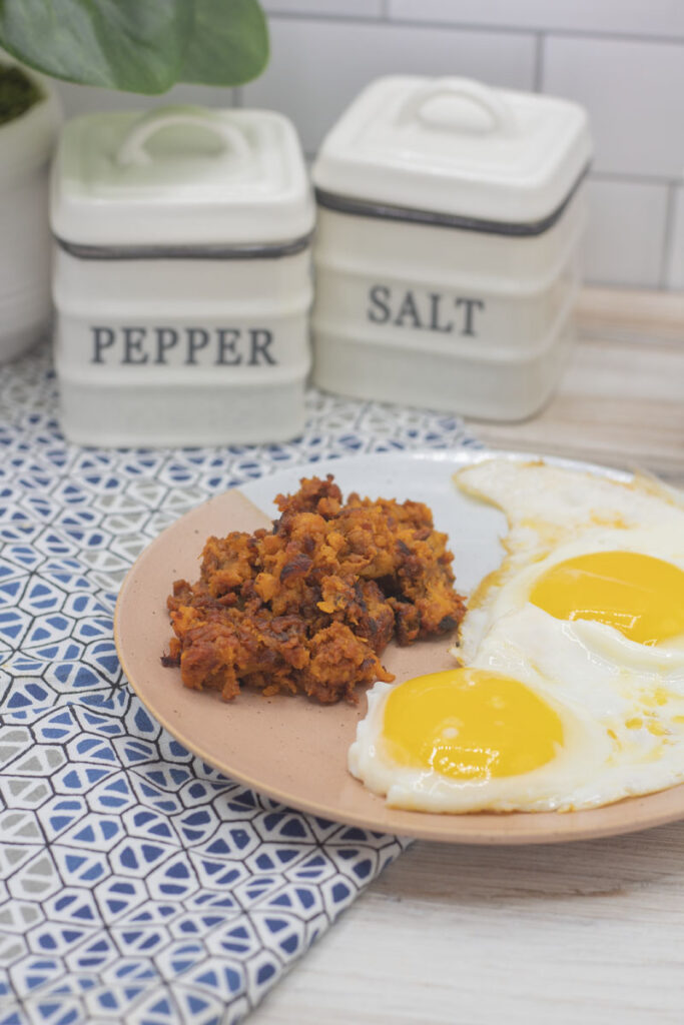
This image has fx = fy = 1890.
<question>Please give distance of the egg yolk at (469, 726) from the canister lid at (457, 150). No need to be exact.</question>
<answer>The distance is about 9 inches.</answer>
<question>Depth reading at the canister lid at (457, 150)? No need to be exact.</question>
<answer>24 inches, roughly.</answer>
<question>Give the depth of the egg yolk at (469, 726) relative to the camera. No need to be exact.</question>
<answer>The camera is 17 inches from the egg yolk at (469, 726).</answer>
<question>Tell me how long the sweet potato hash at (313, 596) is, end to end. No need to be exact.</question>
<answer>About 3 inches, I think.</answer>
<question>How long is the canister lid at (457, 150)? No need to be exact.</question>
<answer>It comes to about 3 inches.</answer>
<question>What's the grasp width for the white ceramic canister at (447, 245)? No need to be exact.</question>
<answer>3 inches wide.</answer>
